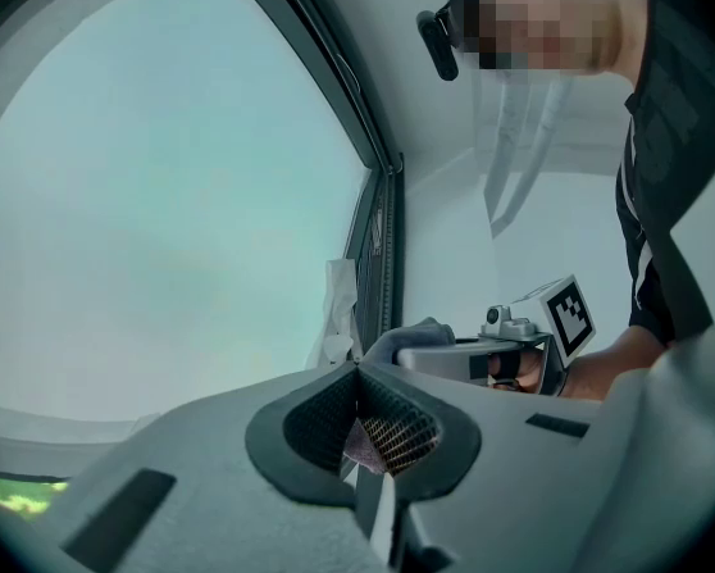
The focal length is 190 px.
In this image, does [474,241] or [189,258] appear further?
[474,241]

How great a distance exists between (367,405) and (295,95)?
49.3cm

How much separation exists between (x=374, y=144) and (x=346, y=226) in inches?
10.35

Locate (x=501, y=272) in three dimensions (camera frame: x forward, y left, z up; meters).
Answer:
(0.453, -0.388, 0.031)

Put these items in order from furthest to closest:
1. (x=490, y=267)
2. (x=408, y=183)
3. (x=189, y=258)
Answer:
(x=408, y=183) > (x=490, y=267) > (x=189, y=258)

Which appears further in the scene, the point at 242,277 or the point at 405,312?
the point at 405,312

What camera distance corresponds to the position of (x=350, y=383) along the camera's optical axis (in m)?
0.097

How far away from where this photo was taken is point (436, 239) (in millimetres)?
546

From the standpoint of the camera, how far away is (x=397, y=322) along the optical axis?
53.8 centimetres

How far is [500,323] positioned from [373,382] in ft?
0.531

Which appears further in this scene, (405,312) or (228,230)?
(405,312)

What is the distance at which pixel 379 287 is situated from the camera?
1.813ft

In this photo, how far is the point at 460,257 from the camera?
1.659 ft

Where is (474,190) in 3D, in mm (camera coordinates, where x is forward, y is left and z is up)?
(514, -374, 297)

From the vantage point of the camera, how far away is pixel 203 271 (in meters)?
0.221

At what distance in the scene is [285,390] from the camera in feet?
0.248

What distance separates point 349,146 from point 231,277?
1.577ft

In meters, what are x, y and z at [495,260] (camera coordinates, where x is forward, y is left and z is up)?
(0.464, -0.378, 0.063)

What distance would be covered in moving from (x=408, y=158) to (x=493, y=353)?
74.4 centimetres

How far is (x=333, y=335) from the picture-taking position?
1.683 ft

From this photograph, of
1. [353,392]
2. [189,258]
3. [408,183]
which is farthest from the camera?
[408,183]

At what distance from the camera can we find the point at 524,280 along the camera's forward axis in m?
0.429

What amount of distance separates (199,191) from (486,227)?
0.655m
